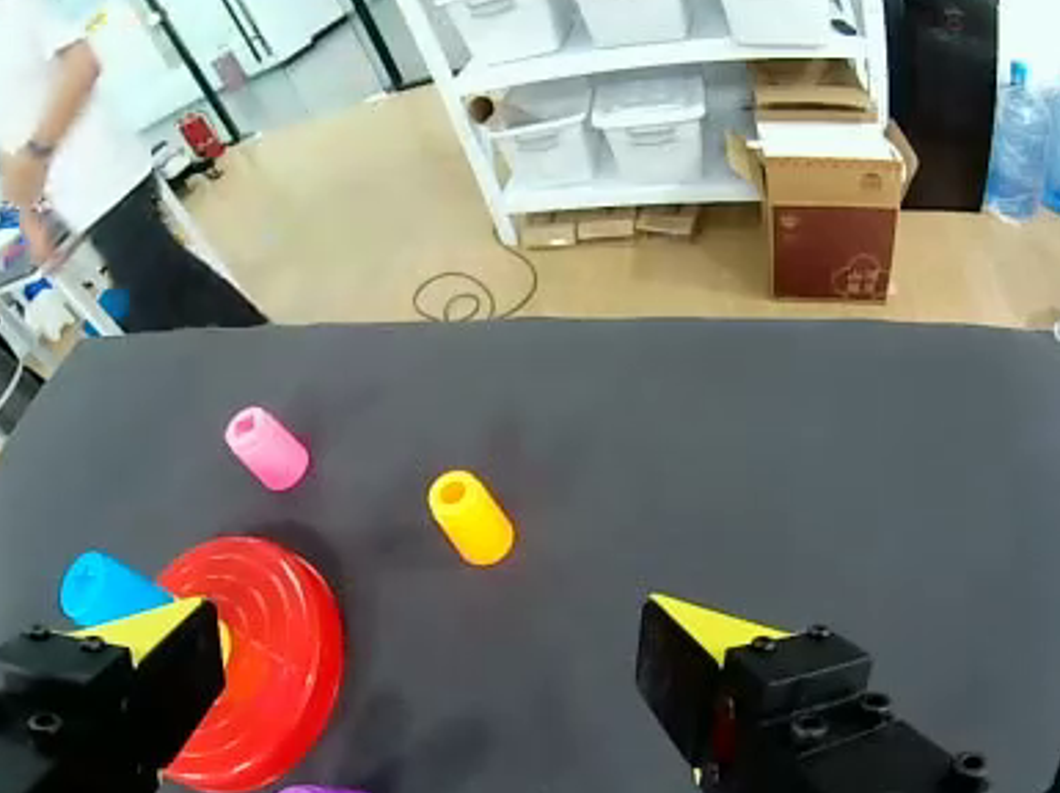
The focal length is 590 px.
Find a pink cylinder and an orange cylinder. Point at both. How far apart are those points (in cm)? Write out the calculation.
Pink cylinder: pixel (265, 447), depth ≈ 39.0 cm
Orange cylinder: pixel (461, 502), depth ≈ 29.1 cm
Offset across the image ≈ 13.4 cm
Depth offset = 39.0 - 29.1 = 9.9 cm
Straight-line distance = √(offset across the image² + depth offset²) = √(13.4² + 9.9²) = 16.7 cm
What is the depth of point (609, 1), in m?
1.11
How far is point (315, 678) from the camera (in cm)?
28.6
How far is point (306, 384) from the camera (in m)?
0.48
